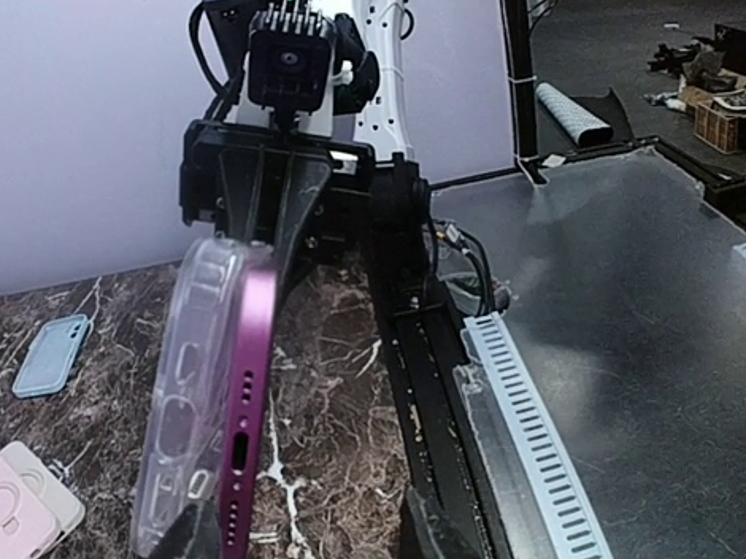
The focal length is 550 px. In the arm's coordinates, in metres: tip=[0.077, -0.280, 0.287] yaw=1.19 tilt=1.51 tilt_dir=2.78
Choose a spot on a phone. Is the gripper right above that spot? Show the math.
Phone: at (251, 394)
Spot straight below the gripper: below the picture
Error right in the picture ≈ -0.007 m
Error up in the picture ≈ 0.017 m
Picture right, in the arm's axes = (cos(yaw), sin(yaw)) = (cos(1.19), sin(1.19)) = (0.372, 0.928)
Picture up, in the arm's axes = (-sin(yaw), cos(yaw)) = (-0.928, 0.372)
Move = error right × picture right + error up × picture up = -0.007 × (0.372, 0.928) + 0.017 × (-0.928, 0.372) = (-0.018, 0.000) m
Goal = tip + move = (0.077, -0.280) + (-0.018, 0.000) = (0.059, -0.280) m
Distance to move = √((-0.018)² + 0.000²) = 0.018 m
Lined up (within 0.02 m)? 0.018 < 0.02, so yes
